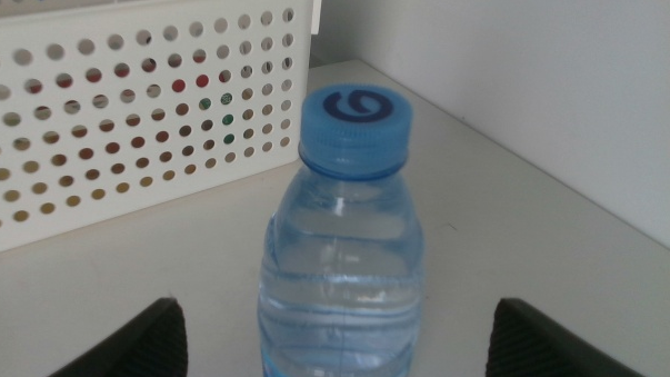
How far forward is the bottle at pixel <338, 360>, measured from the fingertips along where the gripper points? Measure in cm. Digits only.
10.2
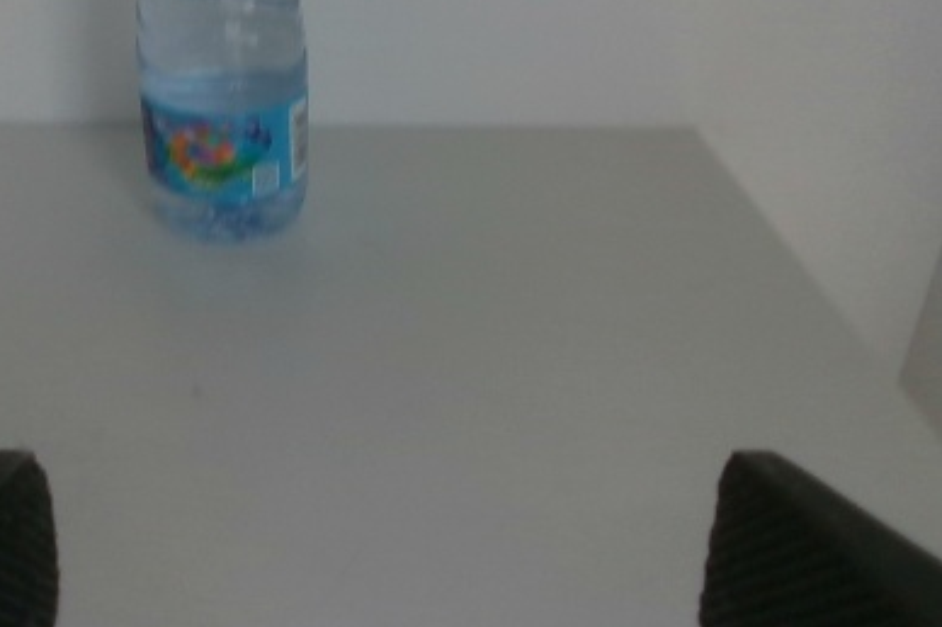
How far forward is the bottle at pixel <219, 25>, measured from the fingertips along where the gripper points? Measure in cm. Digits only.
29.9
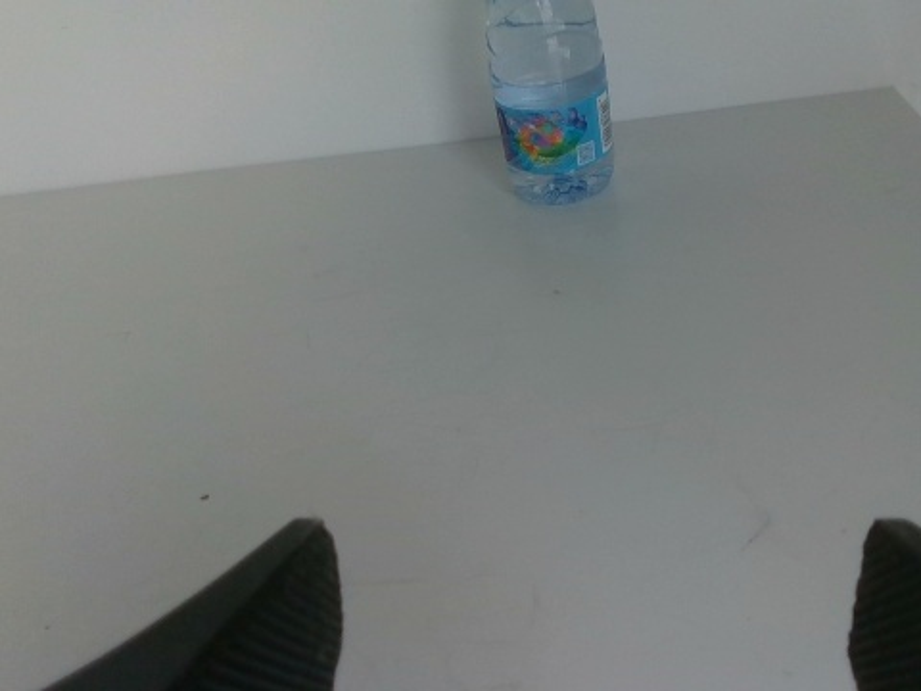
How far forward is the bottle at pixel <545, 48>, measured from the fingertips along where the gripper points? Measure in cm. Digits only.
39.5
